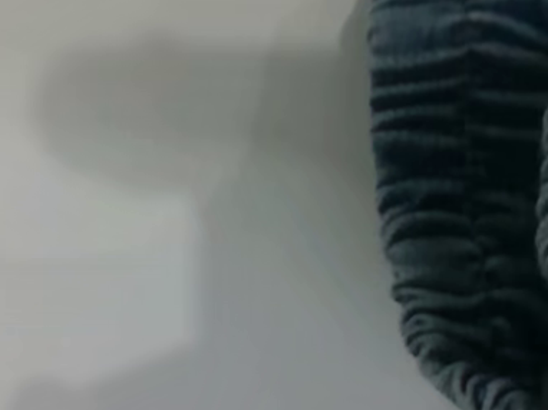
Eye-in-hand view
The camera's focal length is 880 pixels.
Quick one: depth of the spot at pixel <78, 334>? 20cm.
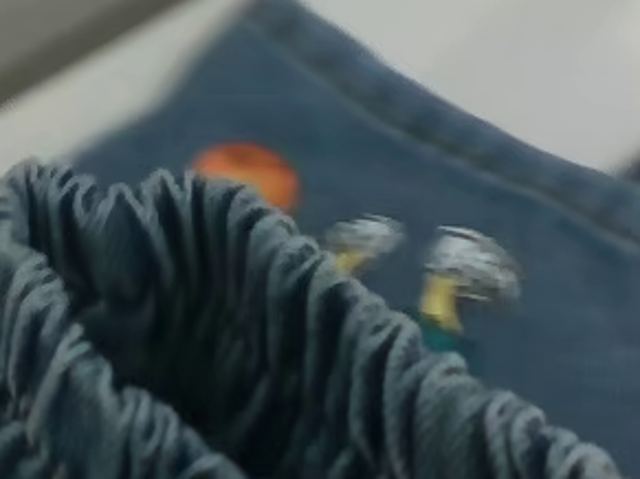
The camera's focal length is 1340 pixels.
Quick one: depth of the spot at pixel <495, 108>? 43cm.
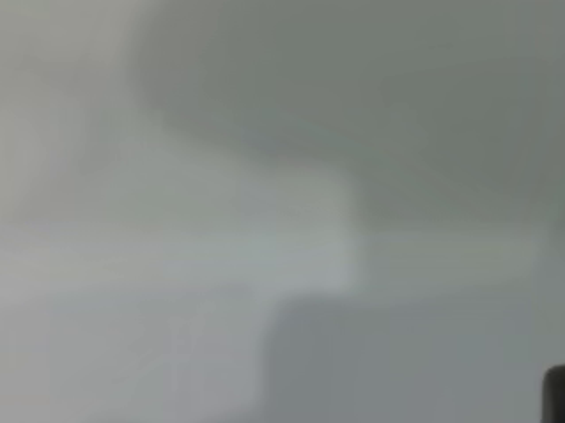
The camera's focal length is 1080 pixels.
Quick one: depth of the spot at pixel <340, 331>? 20cm.
